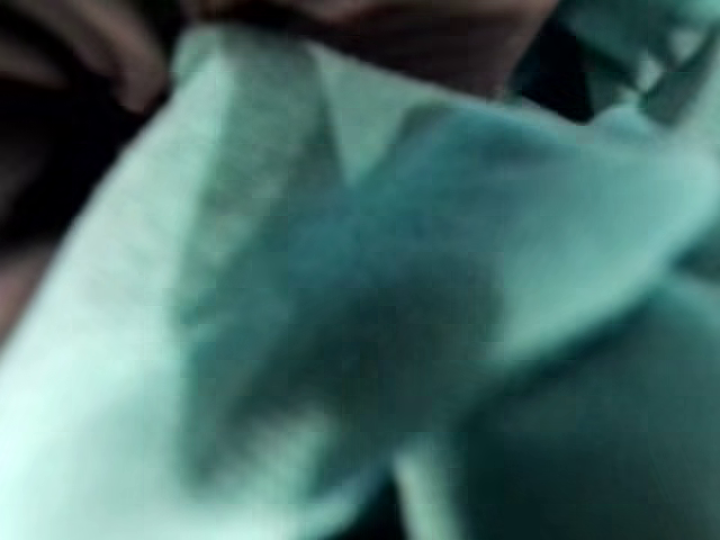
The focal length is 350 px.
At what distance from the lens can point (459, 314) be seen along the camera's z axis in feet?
0.14

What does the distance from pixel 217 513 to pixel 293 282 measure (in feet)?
0.10

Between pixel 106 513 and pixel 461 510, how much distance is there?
0.05m

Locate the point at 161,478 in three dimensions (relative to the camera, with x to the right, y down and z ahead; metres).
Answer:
(-0.023, 0.024, 0.045)

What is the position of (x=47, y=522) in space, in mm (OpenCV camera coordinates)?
(-48, 39, 57)

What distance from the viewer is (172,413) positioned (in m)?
0.05

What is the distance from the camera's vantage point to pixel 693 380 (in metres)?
0.04

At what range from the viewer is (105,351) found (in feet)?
0.16

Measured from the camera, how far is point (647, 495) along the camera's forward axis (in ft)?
0.10

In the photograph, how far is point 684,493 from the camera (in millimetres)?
31

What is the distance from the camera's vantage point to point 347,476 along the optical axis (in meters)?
0.04

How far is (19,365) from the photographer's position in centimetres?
5.0

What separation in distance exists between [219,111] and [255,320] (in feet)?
0.10

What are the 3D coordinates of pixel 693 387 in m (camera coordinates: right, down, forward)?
(0.035, 0.010, 0.035)

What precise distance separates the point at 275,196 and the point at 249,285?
0.52 inches

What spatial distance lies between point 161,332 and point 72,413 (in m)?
0.02

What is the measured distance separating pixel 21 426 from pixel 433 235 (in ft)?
0.20

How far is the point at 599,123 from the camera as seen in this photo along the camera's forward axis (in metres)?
0.07
